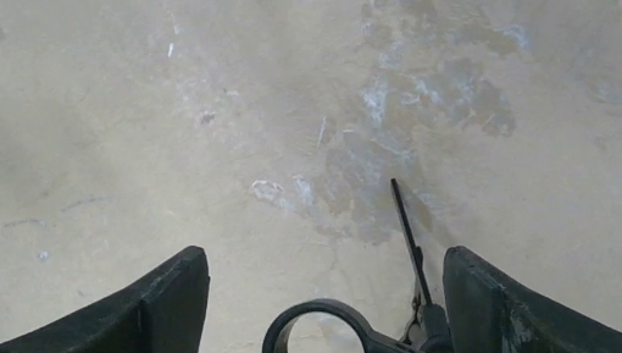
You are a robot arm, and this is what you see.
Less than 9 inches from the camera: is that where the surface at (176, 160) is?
Nope.

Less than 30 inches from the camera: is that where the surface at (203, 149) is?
Yep.

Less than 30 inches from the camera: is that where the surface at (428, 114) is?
Yep.

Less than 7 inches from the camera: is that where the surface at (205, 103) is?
Nope.

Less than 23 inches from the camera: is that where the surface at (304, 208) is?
Yep.

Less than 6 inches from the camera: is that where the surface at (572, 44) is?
Nope.

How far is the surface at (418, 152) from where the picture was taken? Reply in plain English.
Along the camera's viewing axis, the surface at (418, 152) is 13.2 inches out.

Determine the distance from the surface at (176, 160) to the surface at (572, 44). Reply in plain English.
The surface at (572, 44) lies at a distance from the surface at (176, 160) of about 10.4 inches.

